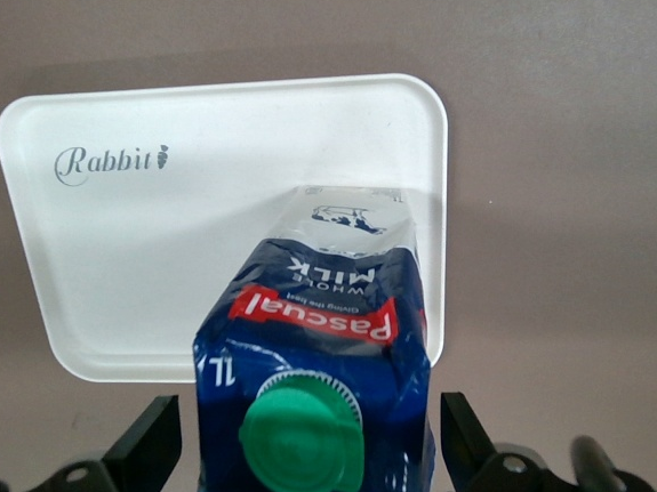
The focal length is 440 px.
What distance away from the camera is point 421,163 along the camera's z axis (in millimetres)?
291

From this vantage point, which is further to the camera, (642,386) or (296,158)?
(642,386)

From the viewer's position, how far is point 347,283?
0.550 feet

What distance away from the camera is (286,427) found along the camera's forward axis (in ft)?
0.385

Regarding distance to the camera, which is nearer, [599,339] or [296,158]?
[296,158]

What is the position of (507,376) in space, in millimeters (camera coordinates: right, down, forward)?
(139, 101, 338)

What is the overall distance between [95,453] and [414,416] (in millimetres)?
383

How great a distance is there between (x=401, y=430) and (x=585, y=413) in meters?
0.298

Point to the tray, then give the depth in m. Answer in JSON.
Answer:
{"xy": [201, 240], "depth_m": 0.322}

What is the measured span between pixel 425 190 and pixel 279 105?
0.367ft

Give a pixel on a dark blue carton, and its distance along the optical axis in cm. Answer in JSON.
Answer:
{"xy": [315, 330], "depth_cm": 13.8}

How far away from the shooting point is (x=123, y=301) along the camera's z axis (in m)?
0.343

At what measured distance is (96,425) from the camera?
0.384m

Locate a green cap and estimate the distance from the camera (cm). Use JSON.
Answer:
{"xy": [304, 437], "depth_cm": 11.7}

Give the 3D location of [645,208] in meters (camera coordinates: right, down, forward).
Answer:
(0.214, -0.026, 0.291)

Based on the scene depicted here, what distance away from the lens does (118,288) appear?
0.340 metres

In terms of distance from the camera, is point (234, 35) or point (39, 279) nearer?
point (234, 35)

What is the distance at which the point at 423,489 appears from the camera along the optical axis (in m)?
0.130

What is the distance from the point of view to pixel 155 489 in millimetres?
132

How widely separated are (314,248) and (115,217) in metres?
0.197
